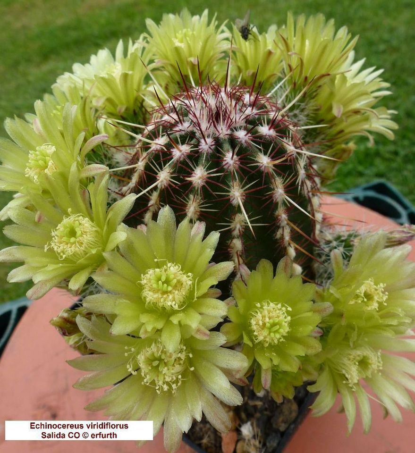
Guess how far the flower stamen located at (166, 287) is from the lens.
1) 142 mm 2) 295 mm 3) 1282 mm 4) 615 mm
1) 142 mm
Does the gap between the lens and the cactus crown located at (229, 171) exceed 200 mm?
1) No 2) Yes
1) No
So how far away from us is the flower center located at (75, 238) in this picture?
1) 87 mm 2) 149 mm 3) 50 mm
2) 149 mm
